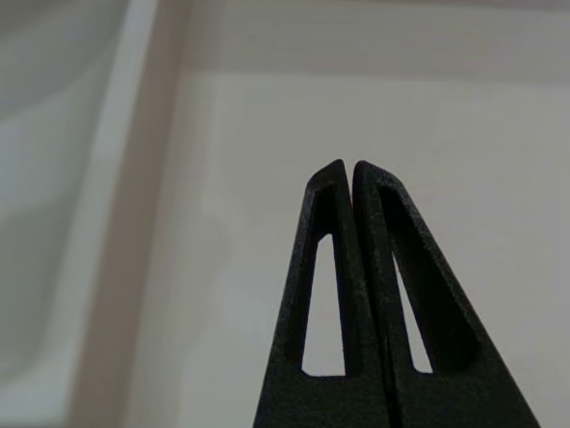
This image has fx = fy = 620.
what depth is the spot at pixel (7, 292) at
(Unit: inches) roughly 12.5 inches
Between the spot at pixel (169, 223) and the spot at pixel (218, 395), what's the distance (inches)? roughly 3.7 inches
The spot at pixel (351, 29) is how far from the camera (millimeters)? roughly 408 millimeters
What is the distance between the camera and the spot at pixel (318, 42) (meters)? roughly 0.400 meters
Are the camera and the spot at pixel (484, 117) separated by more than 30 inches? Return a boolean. false
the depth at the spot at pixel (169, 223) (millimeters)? roughly 321 millimeters
